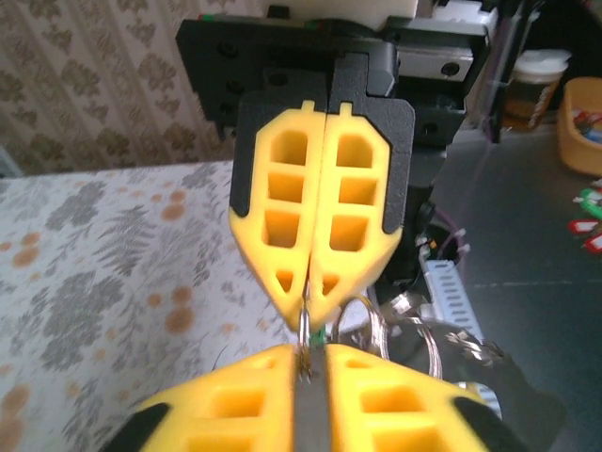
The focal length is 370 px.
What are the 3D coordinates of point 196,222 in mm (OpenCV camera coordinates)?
(-182, -7, 617)

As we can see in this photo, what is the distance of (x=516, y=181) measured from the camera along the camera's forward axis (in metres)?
0.636

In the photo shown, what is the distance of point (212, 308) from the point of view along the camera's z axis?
503 millimetres

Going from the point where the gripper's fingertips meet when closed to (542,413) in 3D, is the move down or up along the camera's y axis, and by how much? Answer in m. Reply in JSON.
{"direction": "down", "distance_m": 0.162}

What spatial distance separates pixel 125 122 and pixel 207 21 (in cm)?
70.8

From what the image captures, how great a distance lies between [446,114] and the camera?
13.5cm

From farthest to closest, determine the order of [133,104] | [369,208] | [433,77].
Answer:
1. [133,104]
2. [433,77]
3. [369,208]

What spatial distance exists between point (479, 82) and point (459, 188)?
23.6 centimetres

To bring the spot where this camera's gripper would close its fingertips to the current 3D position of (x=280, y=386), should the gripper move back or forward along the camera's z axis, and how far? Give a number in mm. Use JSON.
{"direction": "back", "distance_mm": 24}

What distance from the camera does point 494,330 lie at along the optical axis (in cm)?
45.6

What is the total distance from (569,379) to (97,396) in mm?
547

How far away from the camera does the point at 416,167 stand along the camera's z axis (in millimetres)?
153

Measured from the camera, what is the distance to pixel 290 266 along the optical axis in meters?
0.103

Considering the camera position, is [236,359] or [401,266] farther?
[401,266]

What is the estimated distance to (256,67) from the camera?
121mm

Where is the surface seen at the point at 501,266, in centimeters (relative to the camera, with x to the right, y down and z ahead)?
(28.1, 5.7, 51.8)

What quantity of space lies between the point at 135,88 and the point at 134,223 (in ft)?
0.845

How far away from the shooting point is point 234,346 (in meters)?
0.464

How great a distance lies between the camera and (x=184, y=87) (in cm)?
67.8

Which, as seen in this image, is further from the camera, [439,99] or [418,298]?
[418,298]

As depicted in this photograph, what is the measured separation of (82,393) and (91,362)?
0.038 metres

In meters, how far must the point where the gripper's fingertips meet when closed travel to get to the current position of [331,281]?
0.023

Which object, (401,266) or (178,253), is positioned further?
(178,253)

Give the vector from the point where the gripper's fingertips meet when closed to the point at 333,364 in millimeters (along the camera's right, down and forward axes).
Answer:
(4, -5, -16)

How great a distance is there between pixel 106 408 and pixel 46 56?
0.589m

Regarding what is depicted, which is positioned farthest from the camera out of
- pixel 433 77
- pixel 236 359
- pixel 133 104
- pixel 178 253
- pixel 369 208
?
pixel 133 104

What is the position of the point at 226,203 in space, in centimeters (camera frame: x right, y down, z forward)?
(-13.7, -4.0, 64.3)
